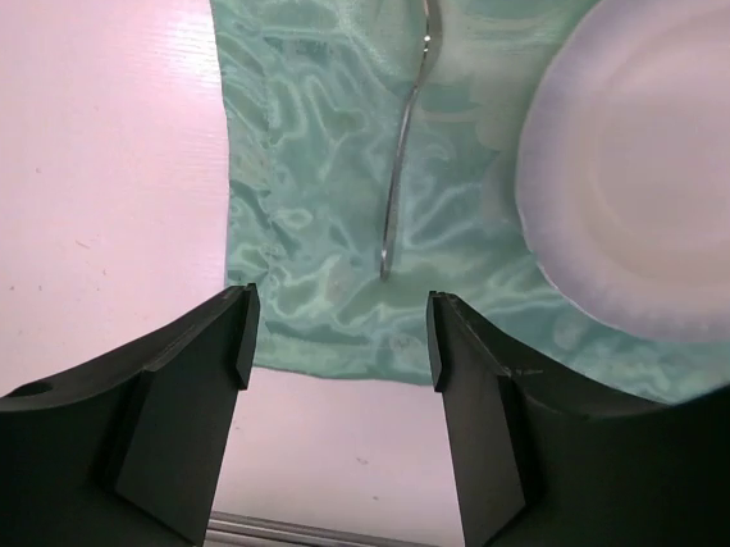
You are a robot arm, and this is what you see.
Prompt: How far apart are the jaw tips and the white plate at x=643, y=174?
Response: It measures 22.0 centimetres.

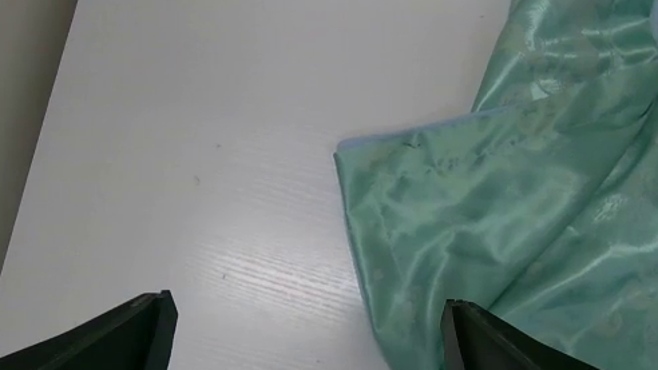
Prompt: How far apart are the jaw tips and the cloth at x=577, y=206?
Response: It measures 29.5 centimetres.

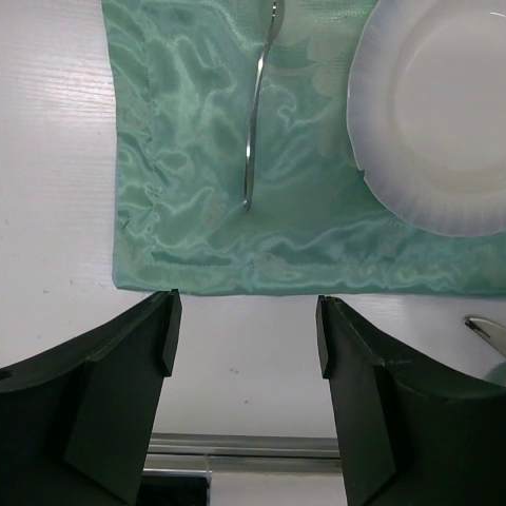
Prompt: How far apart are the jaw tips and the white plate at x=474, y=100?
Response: It measures 27.1 centimetres.

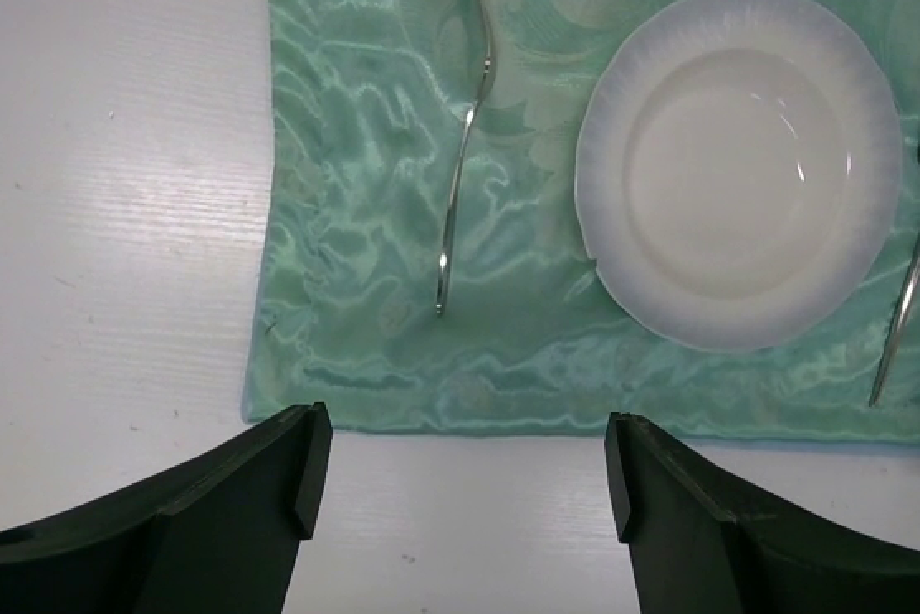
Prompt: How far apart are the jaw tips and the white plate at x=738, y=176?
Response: It measures 33.0 centimetres.

